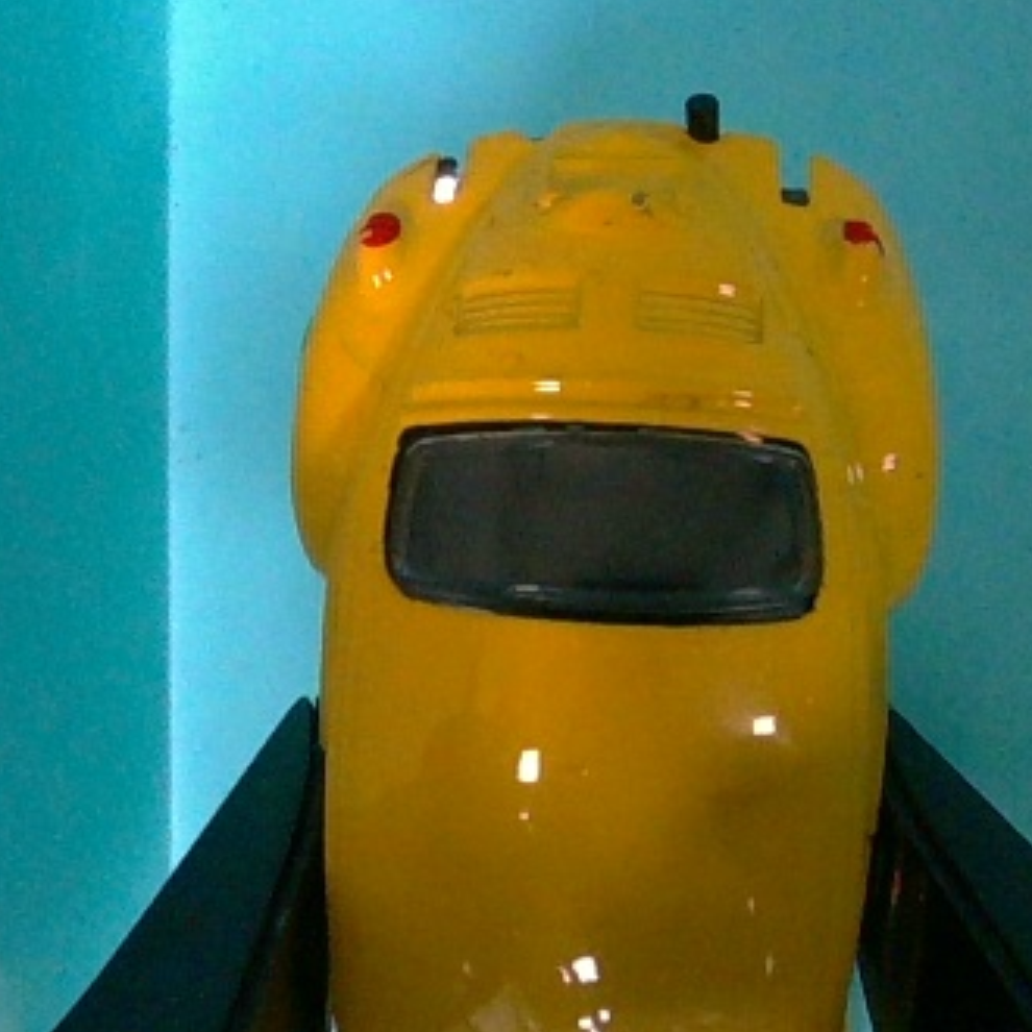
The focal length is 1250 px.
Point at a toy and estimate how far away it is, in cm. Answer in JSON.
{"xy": [617, 455], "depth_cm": 7.5}
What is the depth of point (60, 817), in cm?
14.6
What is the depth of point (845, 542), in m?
0.08
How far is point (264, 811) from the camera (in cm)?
7.8
